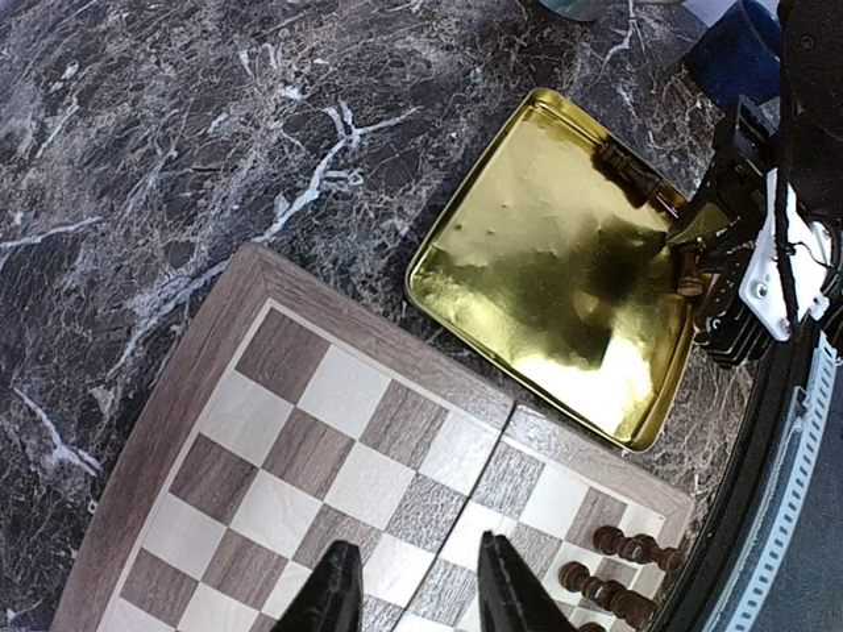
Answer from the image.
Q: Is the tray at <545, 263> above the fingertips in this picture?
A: Yes
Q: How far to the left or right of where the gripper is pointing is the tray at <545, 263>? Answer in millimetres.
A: 73 millimetres right
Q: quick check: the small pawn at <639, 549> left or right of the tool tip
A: Right
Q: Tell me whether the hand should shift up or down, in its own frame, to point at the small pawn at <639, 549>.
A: Down
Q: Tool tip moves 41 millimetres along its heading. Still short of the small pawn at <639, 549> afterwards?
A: Yes
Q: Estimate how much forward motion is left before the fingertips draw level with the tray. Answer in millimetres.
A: Approximately 177 millimetres
